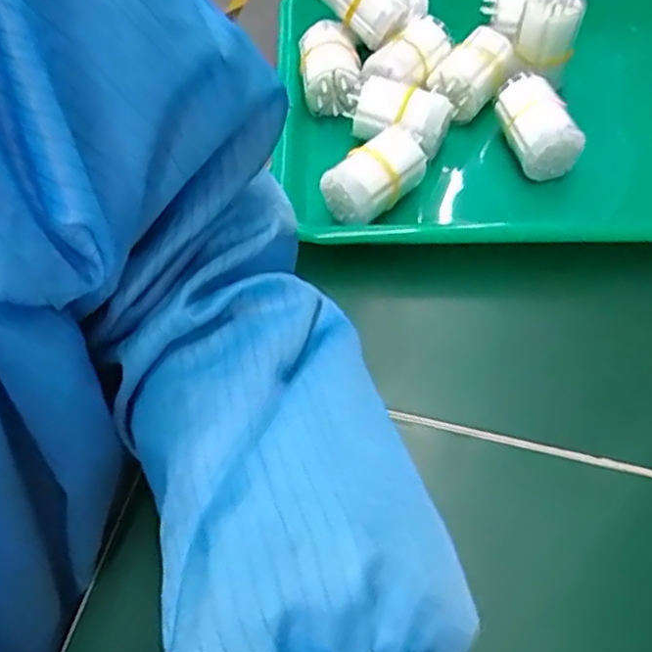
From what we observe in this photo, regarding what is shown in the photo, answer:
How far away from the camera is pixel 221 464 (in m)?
0.214

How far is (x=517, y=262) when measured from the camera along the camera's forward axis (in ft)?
1.371

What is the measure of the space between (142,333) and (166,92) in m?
0.089

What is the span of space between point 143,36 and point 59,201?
4.9 cm

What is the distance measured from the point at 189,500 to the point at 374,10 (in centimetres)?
38.0

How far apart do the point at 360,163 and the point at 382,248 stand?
0.054 meters

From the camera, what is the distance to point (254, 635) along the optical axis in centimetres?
15.5

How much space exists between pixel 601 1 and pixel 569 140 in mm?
188

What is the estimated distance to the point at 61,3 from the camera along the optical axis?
18.4cm

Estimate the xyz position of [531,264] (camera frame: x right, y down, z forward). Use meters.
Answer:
(0.122, -0.036, 0.418)

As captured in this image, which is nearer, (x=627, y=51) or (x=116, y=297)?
(x=116, y=297)

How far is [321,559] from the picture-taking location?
16.7 cm

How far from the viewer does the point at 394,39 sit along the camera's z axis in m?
0.465

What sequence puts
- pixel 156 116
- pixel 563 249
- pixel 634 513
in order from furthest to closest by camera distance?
1. pixel 563 249
2. pixel 634 513
3. pixel 156 116

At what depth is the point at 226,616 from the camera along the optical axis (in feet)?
0.518

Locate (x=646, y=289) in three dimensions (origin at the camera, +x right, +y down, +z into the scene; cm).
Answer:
(18.5, -2.0, 40.4)

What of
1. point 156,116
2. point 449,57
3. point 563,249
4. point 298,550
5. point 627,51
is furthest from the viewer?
point 627,51

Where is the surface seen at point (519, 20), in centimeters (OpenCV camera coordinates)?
(13.1, -20.7, 48.7)

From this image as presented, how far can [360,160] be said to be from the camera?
0.404 meters

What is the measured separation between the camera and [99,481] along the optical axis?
0.928 feet

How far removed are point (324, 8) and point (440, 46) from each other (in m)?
0.084

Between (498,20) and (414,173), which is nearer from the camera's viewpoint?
(414,173)

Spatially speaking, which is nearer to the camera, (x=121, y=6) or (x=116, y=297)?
(x=121, y=6)
